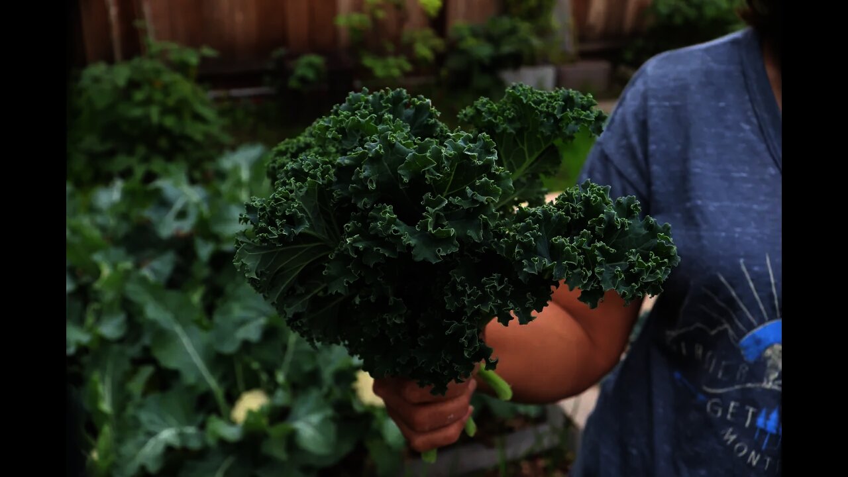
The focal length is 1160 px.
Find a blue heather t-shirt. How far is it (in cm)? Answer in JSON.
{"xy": [718, 277], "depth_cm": 118.8}
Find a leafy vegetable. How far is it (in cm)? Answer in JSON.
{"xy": [438, 228], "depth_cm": 97.2}
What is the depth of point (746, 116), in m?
1.22
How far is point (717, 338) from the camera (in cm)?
122.3
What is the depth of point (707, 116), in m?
1.23
